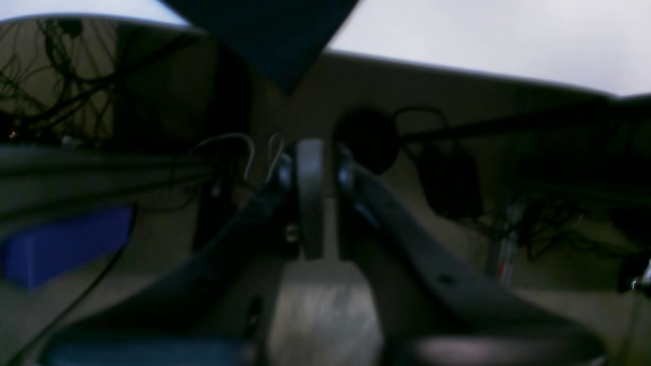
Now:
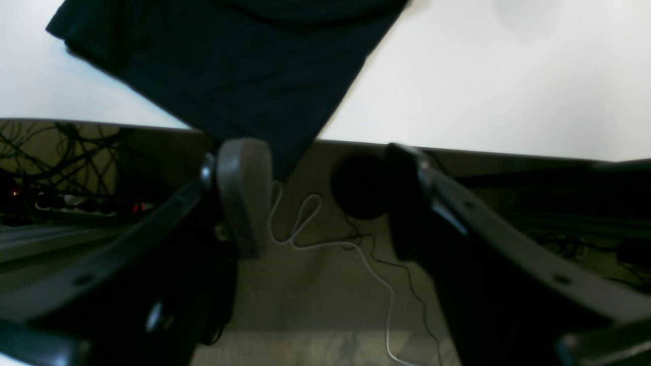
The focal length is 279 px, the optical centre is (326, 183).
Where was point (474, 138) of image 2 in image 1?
[494, 61]
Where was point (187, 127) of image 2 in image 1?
[186, 24]
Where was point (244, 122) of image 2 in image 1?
[249, 23]
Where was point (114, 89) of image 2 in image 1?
out of view
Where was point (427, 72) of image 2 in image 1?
out of view
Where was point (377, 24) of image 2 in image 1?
out of view
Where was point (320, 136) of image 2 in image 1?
[330, 46]
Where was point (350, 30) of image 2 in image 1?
out of view
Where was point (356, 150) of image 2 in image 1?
[360, 106]
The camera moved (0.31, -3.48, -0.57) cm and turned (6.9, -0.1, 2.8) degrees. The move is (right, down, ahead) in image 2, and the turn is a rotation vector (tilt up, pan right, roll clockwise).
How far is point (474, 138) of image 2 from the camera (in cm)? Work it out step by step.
Same point in image 1: (494, 61)
Lens distortion: small
With the camera's turn undone = (494, 61) rotated by (-6.9, 0.1, -2.8) degrees = (482, 92)
Disparity in y = 92 - 138 = -46 px
Pixels from centre = 92 - 183 = -91 px
Depth = (focal length * move down - pixels from centre * move ahead) / disparity = (279 * (-3.48) - (-91) * (-0.57)) / (-46) = (-970.92 - 51.87) / (-46) = -1022.79 / (-46) = 22.2 cm
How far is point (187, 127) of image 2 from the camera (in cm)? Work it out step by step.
Same point in image 1: (186, 24)
Lens distortion: small
With the camera's turn undone = (186, 24) rotated by (-6.9, 0.1, -2.8) degrees = (188, 72)
Disparity in y = 72 - 127 = -55 px
Pixels from centre = 72 - 183 = -111 px
Depth = (focal length * move down - pixels from centre * move ahead) / disparity = (279 * (-3.48) - (-111) * (-0.57)) / (-55) = (-970.92 - 63.27) / (-55) = -1034.19 / (-55) = 18.8 cm
